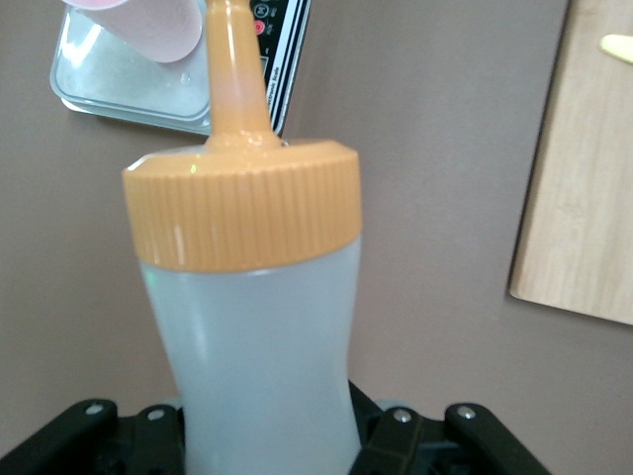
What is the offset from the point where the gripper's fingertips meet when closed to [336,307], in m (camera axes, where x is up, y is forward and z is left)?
(0.009, 0.124, -0.024)

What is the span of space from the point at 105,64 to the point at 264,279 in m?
0.325

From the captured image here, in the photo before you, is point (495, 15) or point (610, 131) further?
point (495, 15)

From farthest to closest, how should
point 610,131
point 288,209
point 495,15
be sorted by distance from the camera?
point 495,15 → point 610,131 → point 288,209

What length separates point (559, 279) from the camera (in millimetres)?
275

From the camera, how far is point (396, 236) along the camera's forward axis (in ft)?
1.011

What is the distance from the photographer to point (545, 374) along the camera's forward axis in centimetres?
28.8

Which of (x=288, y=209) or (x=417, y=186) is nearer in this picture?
(x=288, y=209)

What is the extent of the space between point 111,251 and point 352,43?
278 millimetres

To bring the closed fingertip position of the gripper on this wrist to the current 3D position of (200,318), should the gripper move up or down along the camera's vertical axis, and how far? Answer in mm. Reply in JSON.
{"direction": "up", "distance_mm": 44}

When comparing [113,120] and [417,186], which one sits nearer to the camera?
[417,186]

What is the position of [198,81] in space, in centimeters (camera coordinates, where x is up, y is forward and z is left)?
(12.4, 30.0, 9.5)

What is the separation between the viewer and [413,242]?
306 mm

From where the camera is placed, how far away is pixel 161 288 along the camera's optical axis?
0.259 feet

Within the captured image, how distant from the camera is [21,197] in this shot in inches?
13.99

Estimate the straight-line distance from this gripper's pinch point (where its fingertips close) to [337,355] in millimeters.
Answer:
90

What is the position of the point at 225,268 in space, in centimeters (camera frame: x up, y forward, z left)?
(-0.5, 7.1, 1.7)

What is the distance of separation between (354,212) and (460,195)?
0.092 meters

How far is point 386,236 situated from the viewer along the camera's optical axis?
1.015ft

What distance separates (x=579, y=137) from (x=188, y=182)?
12.08 inches

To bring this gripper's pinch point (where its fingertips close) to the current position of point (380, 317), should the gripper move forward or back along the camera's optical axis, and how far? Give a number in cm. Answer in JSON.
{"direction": "forward", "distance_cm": 14.3}

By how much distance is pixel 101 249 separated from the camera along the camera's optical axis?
34.2 cm

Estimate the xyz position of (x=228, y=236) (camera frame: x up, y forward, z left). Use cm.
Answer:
(0.1, 6.9, 1.6)

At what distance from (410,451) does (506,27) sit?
33.2 cm

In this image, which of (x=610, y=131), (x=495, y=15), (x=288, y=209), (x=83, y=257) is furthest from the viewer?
(x=83, y=257)

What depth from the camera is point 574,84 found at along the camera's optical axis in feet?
0.919
